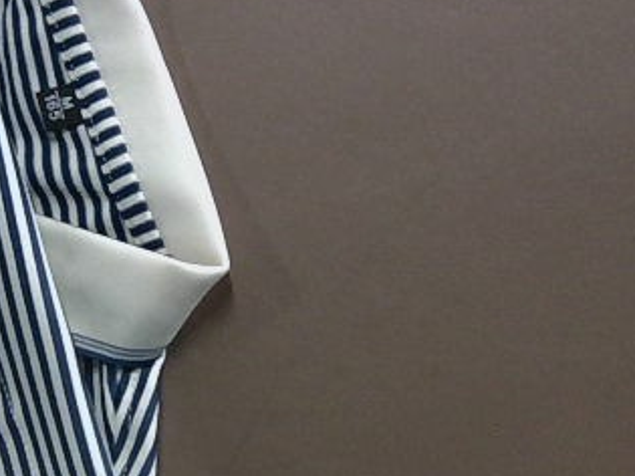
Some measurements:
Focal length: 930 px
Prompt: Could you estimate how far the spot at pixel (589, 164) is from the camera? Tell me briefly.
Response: Around 298 mm.

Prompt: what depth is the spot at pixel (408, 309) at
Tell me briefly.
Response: Roughly 300 mm from the viewpoint.

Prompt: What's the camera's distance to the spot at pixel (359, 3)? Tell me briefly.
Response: The spot at pixel (359, 3) sits about 305 mm away.

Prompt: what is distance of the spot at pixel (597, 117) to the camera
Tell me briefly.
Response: Its depth is about 299 mm.

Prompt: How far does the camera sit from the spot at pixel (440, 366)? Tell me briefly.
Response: Looks like 298 mm.

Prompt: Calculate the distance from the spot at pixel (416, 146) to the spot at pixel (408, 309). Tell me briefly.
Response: About 52 mm.

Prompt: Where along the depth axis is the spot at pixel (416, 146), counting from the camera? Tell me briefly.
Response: Close to 302 mm.

